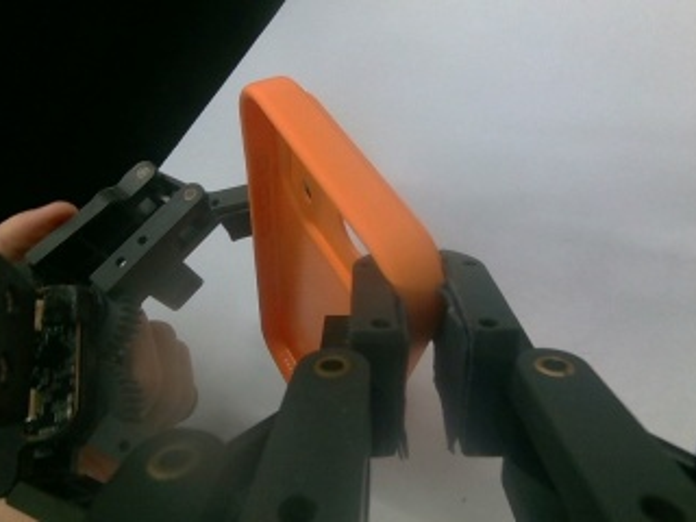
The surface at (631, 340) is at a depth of 7.2 inches.
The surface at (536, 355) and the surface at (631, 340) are 5.6 inches apart.
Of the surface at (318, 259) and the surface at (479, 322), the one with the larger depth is the surface at (318, 259).
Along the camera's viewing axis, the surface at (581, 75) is 10.1 inches out.
